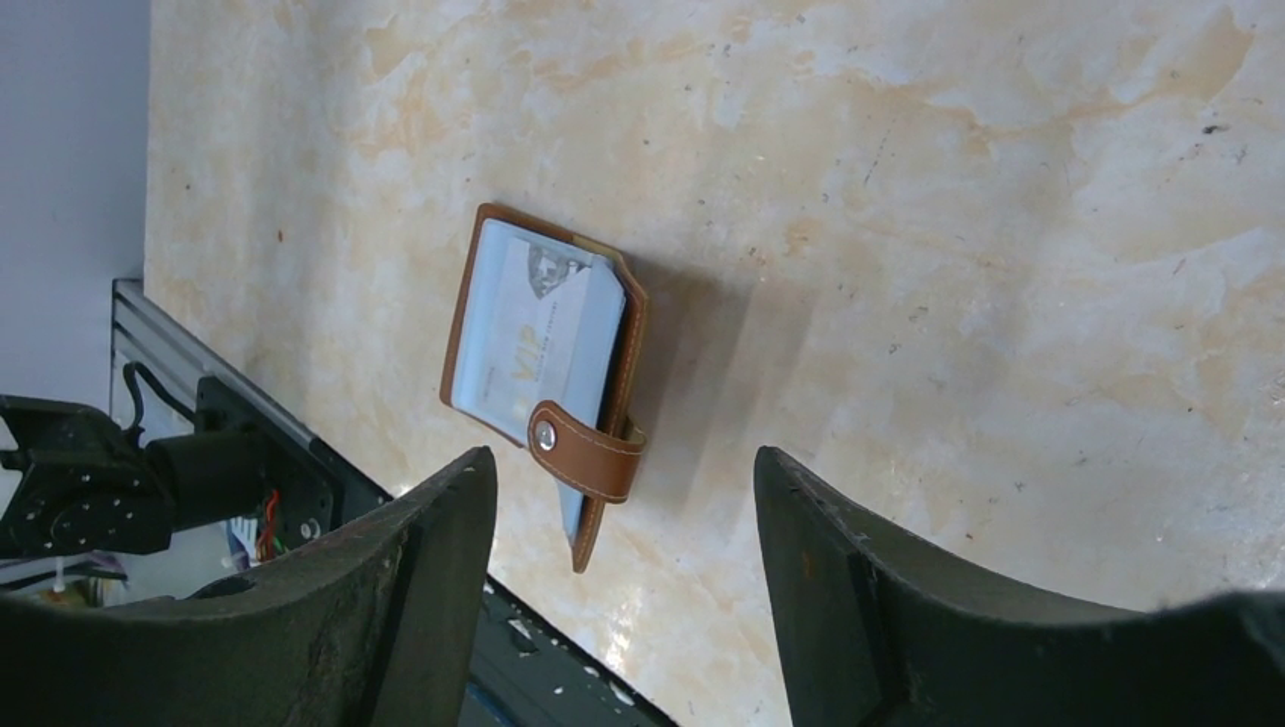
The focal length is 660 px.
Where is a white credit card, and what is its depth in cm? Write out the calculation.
Pixel: (546, 294)
Opposite edges: (513, 437), (559, 241)
Size in the image = √((559 - 513)² + (437 - 241)²) = 201 px
Actual size ≈ 9.4 cm
Depth = focal length · actual size / size in the image = 660 · 9.4 / 201 = 30.9 cm
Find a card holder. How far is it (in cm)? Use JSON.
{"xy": [587, 453], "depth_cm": 20.0}
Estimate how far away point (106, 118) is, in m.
0.562
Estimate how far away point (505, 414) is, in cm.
30.9
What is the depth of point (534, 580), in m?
0.323
